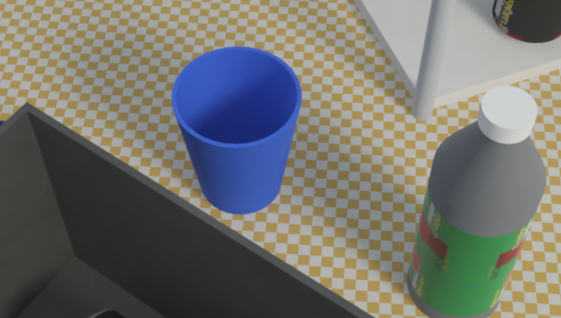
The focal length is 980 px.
> Guess how far the bottle near (x=477, y=210) is from the lens.
0.557 m.
> Guess how far the cup near (x=238, y=114) is from the lens.
0.726 m.
> Guess how far the spot at (x=259, y=67) is from the lens.
0.689 m.
